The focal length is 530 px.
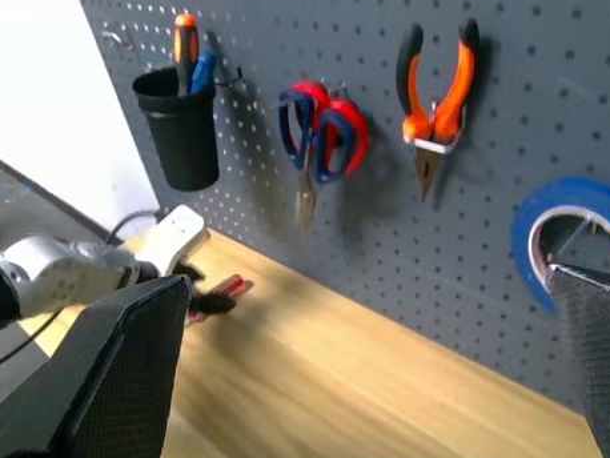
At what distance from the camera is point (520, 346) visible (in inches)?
19.05

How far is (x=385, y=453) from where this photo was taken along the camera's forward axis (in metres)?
0.482

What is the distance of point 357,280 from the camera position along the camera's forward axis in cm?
62.2

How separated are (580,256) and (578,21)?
6.71 inches

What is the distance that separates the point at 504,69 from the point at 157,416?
0.336 metres

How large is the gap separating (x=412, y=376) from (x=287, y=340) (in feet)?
0.510

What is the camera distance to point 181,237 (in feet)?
1.819

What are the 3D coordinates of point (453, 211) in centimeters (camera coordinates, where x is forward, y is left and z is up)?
(44.6, -12.8, 1.5)

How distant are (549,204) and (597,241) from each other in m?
0.047

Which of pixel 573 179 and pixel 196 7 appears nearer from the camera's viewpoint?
pixel 573 179

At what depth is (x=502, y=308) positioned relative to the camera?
1.550 feet

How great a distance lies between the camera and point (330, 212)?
579mm

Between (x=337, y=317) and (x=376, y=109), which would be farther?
(x=337, y=317)

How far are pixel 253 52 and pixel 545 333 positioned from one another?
1.226ft

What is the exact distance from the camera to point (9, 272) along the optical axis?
0.425 metres

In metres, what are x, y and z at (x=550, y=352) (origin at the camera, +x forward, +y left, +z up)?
(0.458, -0.222, -0.111)

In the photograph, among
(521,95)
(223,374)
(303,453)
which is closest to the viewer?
(521,95)

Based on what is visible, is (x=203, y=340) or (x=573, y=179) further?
(x=203, y=340)

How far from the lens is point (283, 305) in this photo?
0.663m

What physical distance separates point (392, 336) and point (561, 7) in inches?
15.16

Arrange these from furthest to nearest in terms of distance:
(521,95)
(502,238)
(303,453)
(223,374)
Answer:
(223,374), (303,453), (502,238), (521,95)

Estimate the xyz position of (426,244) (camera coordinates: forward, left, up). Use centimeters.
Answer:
(49.8, -11.7, -1.5)

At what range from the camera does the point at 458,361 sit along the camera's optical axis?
546 mm
